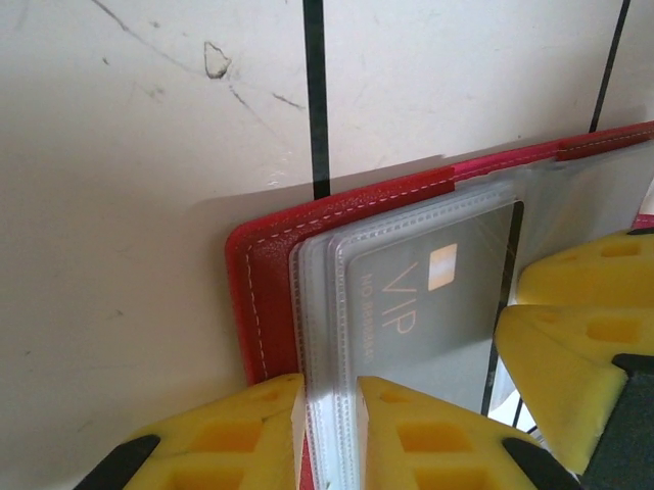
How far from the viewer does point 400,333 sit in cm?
9.9

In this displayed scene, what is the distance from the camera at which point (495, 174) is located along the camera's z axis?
0.344 feet

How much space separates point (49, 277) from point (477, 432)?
73 mm

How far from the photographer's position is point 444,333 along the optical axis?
0.110m

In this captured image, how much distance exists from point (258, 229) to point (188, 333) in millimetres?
26

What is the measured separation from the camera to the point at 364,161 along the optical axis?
0.086 meters

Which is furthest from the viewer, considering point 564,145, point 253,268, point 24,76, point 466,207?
point 564,145

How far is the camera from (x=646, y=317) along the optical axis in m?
0.090

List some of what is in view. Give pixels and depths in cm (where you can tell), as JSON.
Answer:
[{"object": "clear sleeves", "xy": [325, 337]}, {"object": "grey card", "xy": [429, 301], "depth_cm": 10.1}]

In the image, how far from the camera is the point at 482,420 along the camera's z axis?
0.069 meters

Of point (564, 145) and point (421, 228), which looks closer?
point (421, 228)

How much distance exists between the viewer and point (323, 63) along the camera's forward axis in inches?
2.88

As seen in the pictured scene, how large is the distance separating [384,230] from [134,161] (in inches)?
1.91

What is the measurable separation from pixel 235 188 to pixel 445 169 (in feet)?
0.166

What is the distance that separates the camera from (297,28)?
0.068 m

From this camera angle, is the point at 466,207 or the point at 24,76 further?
the point at 466,207

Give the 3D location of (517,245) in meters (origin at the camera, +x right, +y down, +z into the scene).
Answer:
(0.056, -0.001, 0.117)

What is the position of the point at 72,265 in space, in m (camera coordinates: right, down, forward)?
(-0.041, 0.003, 0.064)
